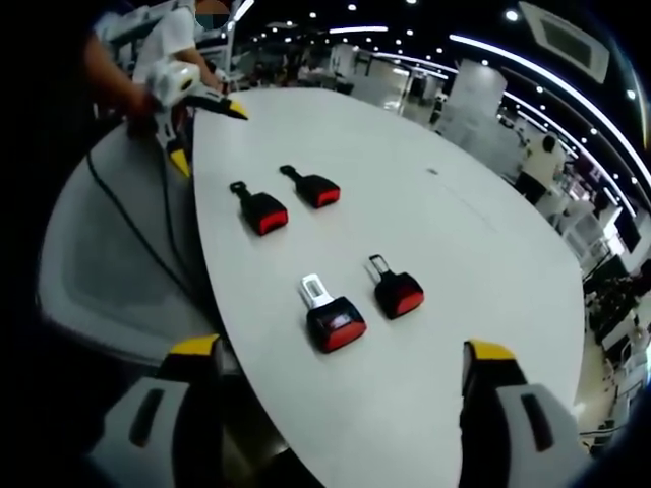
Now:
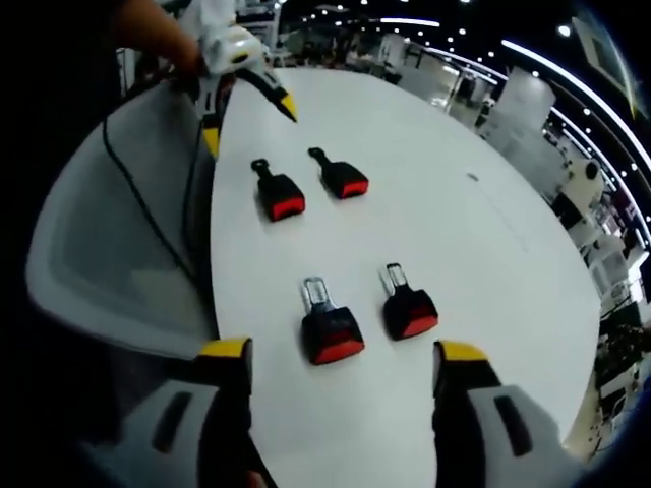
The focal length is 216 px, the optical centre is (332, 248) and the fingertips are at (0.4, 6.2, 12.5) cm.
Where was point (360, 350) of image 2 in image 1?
[363, 332]
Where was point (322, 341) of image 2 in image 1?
[328, 330]
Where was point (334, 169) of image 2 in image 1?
[306, 182]
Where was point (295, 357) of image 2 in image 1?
[306, 347]
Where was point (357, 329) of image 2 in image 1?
[358, 314]
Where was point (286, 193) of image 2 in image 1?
[268, 209]
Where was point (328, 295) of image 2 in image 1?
[324, 289]
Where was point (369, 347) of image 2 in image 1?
[370, 328]
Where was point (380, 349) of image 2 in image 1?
[379, 329]
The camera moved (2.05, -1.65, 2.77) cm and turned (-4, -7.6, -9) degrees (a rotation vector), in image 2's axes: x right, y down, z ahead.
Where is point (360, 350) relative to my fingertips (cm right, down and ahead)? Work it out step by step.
In image 1: (363, 332)
Lens distortion: too large to triangulate
Depth ≈ 17.8 cm
Right of the camera ≈ 2.6 cm
Down from the camera ≈ 9.2 cm
From the fingertips = (right, down, depth) - fingertips = (2.6, 9.2, 17.8) - (0.4, 6.2, 12.5) = (2.2, 3.0, 5.3) cm
Would the fingertips close on that exact spot? no
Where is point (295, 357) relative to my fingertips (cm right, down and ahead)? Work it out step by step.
In image 1: (306, 347)
Lens distortion: small
Without the rotation = (306, 347) rotated by (4, 7.6, 9) degrees = (322, 326)
Shift in y = 326 - 357 = -31 px
Pixels from centre = 326 - 248 = 78 px
Depth = (focal length · move down - pixels from centre · move ahead) / shift = (216 · (-1.65) - 78 · 2.77) / (-31) = (-356.4 - 216.06) / (-31) = -572.46 / (-31) = 18.5 cm
Right of the camera ≈ -3.5 cm
Down from the camera ≈ 10.4 cm
From the fingertips = (right, down, depth) - fingertips = (-3.5, 10.4, 18.5) - (0.4, 6.2, 12.5) = (-3.9, 4.2, 6.0) cm
Would the fingertips close on that exact spot? no
